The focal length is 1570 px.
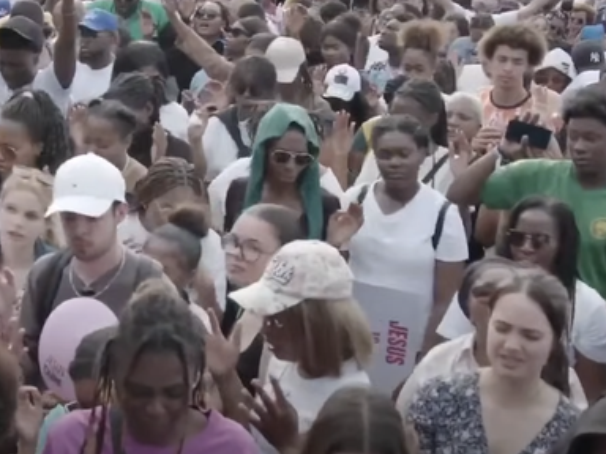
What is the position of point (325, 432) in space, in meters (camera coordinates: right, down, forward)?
(0.05, 0.48, 3.64)

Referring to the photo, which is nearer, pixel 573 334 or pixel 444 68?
pixel 573 334

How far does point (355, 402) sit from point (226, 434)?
31 centimetres

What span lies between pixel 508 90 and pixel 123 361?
4.32 m

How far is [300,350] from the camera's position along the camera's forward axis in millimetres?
4356

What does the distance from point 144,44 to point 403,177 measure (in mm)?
2784

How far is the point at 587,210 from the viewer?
5776mm

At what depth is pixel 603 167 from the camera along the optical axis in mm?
5827

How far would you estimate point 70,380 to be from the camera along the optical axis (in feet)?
13.5

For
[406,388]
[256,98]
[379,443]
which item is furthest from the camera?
[256,98]

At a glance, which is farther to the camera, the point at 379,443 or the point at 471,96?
the point at 471,96

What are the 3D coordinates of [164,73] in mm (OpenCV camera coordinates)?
(-728, -812, 8249)

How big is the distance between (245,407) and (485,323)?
0.78m

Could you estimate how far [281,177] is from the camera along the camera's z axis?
584cm

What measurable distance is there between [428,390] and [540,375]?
31 centimetres

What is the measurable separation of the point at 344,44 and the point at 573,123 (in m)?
3.67

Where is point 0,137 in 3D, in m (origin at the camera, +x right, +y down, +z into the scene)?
(-1.17, -0.34, 6.00)

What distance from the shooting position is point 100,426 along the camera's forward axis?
3.58 metres

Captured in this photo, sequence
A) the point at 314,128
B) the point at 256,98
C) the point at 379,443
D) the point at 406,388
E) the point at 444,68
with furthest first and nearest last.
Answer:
the point at 444,68
the point at 256,98
the point at 314,128
the point at 406,388
the point at 379,443

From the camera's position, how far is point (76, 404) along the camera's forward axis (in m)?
4.07

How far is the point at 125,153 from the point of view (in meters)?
6.21

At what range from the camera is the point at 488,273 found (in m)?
4.56

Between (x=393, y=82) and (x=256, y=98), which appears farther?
(x=393, y=82)
